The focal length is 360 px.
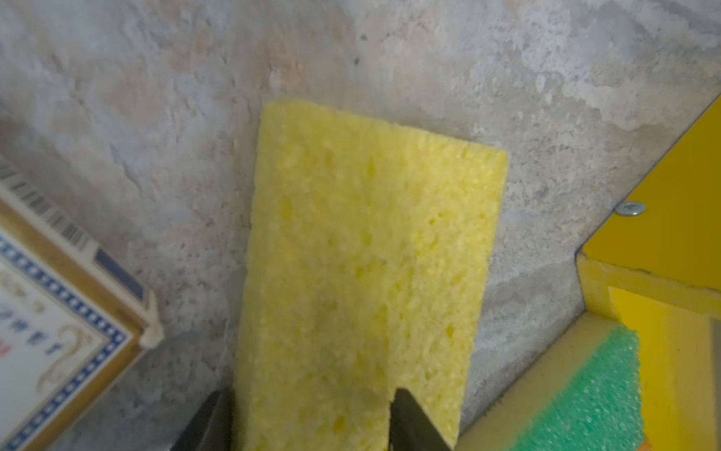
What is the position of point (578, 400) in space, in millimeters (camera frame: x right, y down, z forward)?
(84, 63, 158)

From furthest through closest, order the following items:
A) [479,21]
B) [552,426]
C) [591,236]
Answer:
1. [591,236]
2. [552,426]
3. [479,21]

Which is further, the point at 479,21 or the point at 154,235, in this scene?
the point at 479,21

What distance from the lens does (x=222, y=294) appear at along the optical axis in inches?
3.43

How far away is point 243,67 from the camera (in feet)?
0.265

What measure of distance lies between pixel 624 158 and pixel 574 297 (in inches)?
2.59

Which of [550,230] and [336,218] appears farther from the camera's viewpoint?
[550,230]

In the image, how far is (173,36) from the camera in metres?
0.071

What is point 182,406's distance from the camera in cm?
8.7

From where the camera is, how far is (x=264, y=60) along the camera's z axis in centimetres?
8.3

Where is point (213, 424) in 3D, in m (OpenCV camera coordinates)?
(-0.032, 0.040, 0.076)

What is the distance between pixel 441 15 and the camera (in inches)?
4.40

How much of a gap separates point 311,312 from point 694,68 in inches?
9.61

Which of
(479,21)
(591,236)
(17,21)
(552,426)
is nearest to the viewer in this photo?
(17,21)

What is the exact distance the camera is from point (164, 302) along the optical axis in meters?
0.080

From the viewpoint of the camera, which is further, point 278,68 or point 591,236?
point 591,236

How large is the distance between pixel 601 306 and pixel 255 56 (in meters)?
0.182

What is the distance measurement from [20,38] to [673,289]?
8.25 inches

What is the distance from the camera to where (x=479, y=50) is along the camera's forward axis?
0.405ft

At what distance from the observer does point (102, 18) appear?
6.4cm

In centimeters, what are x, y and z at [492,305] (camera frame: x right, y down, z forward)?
(5.0, 2.9, 15.1)

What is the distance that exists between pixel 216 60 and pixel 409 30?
0.059 meters

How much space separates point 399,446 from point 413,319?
0.089 ft
